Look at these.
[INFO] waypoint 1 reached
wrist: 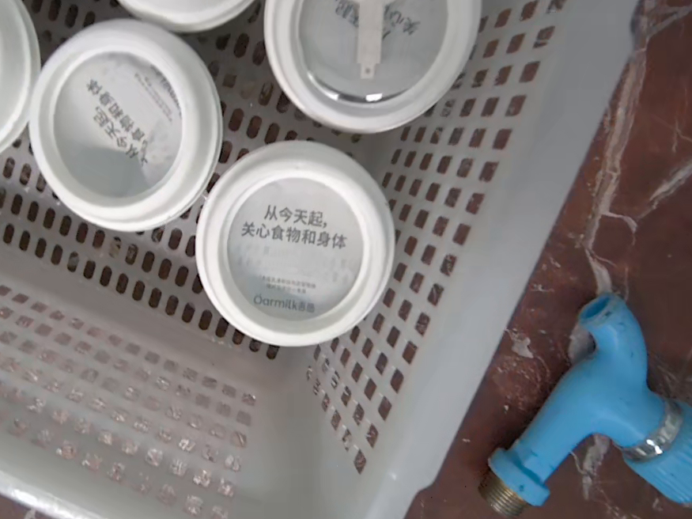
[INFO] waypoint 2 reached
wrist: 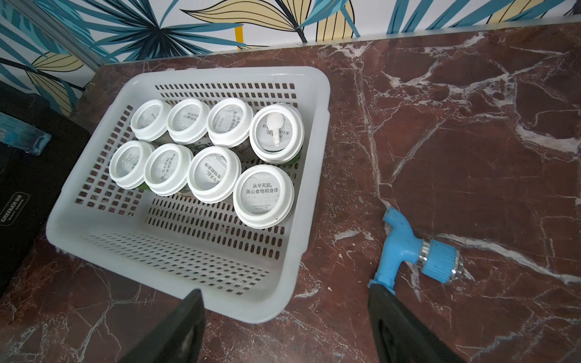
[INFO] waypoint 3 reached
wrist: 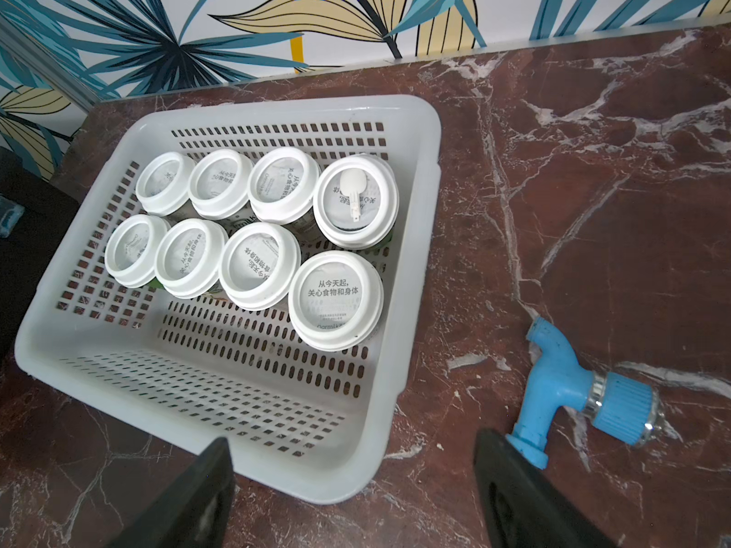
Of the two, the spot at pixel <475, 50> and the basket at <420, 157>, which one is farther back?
The spot at pixel <475, 50>.
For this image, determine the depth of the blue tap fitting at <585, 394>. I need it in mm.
214 millimetres.
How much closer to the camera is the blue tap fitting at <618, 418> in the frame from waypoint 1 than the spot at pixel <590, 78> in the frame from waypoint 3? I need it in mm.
49 millimetres.
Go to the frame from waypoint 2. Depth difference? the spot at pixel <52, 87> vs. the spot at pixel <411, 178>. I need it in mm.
288 millimetres.
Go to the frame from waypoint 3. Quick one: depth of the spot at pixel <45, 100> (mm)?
576 millimetres.
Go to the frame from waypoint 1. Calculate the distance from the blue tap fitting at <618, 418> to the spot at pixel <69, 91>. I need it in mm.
271 millimetres.
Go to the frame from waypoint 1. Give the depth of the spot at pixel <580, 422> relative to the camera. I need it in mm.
280 millimetres.
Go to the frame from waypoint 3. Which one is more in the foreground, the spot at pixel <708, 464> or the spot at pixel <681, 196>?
The spot at pixel <708, 464>.
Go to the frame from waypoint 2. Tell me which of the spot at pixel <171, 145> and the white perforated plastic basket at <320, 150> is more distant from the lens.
The spot at pixel <171, 145>.
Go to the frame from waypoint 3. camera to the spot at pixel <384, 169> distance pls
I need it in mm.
248 millimetres.
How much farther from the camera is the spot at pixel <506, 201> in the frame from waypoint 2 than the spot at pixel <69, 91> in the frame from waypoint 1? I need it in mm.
66 millimetres.
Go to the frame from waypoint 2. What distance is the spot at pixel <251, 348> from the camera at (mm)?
256 millimetres.
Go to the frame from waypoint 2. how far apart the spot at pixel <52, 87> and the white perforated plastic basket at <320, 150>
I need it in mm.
801 millimetres.
